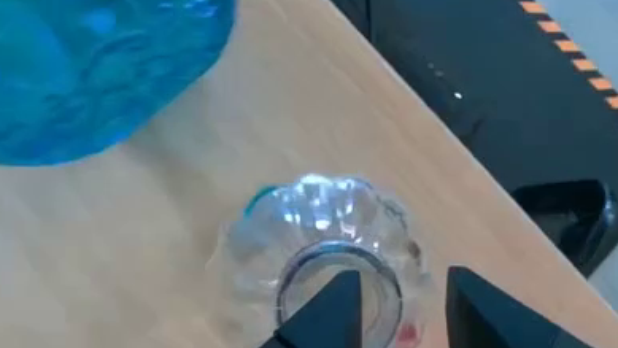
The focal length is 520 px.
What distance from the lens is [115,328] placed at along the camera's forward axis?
0.180 meters

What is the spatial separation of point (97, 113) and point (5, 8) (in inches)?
1.18

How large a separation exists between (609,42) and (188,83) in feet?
4.543

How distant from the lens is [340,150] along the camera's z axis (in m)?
0.190

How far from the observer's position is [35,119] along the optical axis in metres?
0.106

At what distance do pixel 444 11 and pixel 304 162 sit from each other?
3.720 ft

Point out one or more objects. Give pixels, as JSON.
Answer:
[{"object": "clear vase", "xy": [320, 259]}]

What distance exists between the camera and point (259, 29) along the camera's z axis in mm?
191

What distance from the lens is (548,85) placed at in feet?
3.977

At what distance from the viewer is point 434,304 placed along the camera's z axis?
187mm

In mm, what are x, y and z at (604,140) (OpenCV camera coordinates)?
(727, -83, 1210)

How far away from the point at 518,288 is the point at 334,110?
0.318 feet

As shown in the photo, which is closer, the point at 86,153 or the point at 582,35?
the point at 86,153

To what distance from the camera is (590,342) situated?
0.187m

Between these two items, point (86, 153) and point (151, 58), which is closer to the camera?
point (151, 58)

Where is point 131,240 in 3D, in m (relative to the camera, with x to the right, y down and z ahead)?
(-0.061, 0.023, 0.183)

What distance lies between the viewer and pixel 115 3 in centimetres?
10.3

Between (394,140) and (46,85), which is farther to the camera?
(394,140)
